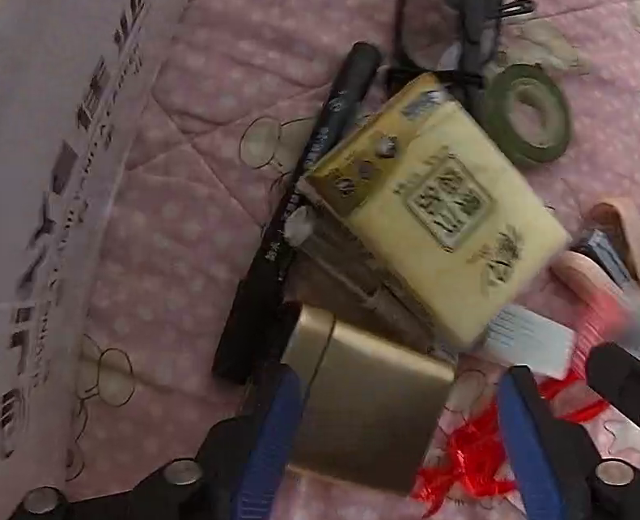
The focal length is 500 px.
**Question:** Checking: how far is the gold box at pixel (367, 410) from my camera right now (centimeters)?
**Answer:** 13.5 cm.

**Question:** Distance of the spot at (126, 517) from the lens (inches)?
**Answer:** 2.7 in.

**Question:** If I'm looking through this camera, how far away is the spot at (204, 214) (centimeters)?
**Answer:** 17.1 cm.

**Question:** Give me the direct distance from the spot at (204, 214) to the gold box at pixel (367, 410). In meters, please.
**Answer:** 0.086 m.

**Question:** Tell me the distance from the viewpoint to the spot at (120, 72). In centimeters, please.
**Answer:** 11.4 cm.

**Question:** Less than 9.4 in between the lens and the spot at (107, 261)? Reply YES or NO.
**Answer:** YES.

